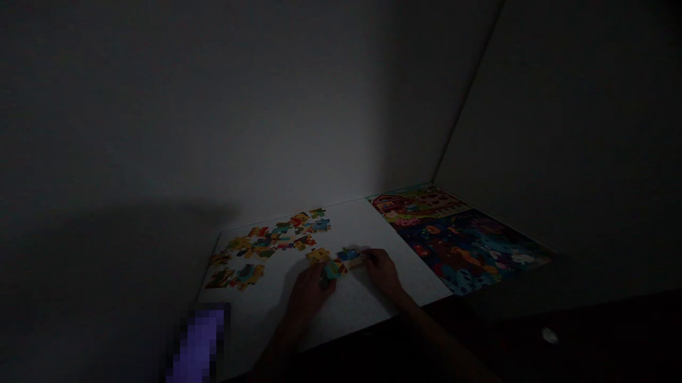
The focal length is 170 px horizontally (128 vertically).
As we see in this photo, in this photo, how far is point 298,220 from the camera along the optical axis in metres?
0.627

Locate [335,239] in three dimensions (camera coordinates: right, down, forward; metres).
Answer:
(-0.007, 0.199, 0.530)

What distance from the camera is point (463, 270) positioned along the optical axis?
40.7cm

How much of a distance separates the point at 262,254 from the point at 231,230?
21.6 cm

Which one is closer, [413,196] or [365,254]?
[365,254]

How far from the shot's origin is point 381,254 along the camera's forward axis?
0.414 metres

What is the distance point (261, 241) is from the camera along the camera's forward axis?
55.2 cm

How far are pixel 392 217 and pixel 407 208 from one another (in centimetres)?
8.0

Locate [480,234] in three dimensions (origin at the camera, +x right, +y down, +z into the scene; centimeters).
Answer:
(42.6, 16.8, 49.6)

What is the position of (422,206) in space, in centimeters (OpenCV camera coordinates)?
(31.6, 7.2, 62.3)

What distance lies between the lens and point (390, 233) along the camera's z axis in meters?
0.527

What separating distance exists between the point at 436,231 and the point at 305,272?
415 millimetres

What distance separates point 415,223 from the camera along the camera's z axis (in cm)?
55.3

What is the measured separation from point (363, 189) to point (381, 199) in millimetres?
93

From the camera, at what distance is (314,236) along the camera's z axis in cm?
55.1

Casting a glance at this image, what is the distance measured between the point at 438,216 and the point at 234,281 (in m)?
0.672

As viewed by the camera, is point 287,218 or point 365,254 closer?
point 365,254

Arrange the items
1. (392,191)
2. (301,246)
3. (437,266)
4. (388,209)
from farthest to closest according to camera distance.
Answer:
(392,191), (388,209), (301,246), (437,266)

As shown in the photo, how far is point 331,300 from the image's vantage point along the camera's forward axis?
0.369 metres

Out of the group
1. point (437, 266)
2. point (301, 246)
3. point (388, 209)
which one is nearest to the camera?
point (437, 266)

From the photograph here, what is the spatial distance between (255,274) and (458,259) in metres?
0.547

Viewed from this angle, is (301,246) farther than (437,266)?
Yes

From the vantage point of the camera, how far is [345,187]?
0.674 metres
